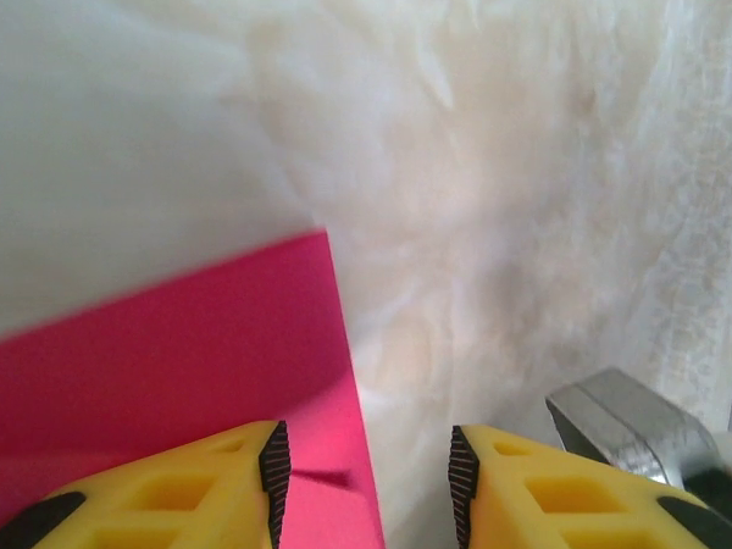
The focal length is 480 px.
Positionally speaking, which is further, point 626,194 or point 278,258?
point 626,194

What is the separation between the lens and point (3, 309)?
0.07m

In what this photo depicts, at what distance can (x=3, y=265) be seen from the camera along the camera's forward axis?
0.07 meters

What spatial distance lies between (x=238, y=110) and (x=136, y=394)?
0.05m

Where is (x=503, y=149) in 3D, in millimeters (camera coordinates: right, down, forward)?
(41, -37, 142)

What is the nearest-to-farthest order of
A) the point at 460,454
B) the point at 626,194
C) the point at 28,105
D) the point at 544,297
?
the point at 28,105 → the point at 460,454 → the point at 544,297 → the point at 626,194

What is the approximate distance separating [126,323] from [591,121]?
0.17 meters

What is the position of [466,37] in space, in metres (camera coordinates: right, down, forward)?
(0.026, -0.061, 0.123)

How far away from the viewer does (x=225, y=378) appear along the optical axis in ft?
0.29

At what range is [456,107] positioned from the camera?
12.5 centimetres

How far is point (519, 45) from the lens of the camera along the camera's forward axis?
0.456 feet

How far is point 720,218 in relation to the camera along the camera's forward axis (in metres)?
0.34

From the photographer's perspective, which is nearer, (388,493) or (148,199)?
(148,199)

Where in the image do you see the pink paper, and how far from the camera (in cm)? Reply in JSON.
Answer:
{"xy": [168, 378], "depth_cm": 8.2}

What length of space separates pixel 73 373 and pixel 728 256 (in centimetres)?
45.5

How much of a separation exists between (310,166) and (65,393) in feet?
0.19

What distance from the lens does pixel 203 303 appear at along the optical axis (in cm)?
8.5

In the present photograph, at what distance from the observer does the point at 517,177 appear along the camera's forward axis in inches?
5.88
